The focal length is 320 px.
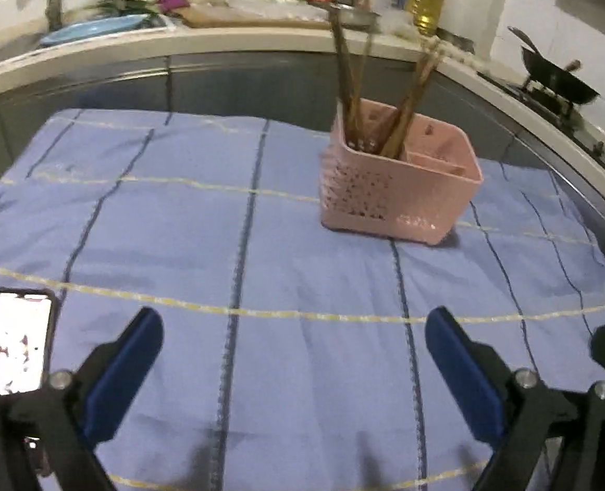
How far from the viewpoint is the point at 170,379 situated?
211 mm

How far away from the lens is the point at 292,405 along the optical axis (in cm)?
22.1

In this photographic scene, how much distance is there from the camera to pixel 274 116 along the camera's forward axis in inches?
28.42

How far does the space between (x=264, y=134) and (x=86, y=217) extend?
0.279m

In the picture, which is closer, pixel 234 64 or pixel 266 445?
pixel 266 445

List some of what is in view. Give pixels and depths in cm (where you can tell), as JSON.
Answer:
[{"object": "lit phone", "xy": [17, 345]}, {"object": "blue striped cloth", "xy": [195, 230], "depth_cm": 30.4}, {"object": "pink utensil basket", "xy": [398, 189], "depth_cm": 30.3}]

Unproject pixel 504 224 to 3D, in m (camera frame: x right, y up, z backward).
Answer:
(0.314, 0.029, -0.429)

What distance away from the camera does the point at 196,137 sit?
410 mm

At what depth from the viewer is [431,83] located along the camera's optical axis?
0.829 meters

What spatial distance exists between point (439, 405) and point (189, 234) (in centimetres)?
28.3

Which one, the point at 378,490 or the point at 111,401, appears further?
the point at 378,490

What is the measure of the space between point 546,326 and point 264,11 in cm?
86.3

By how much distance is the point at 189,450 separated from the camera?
0.183 meters

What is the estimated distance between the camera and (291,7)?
66.0 cm

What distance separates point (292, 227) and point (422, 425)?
0.233 meters

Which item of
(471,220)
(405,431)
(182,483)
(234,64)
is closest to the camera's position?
(182,483)

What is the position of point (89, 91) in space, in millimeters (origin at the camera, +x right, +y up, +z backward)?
(-407, 288, -463)

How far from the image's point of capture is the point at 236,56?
57.3 centimetres
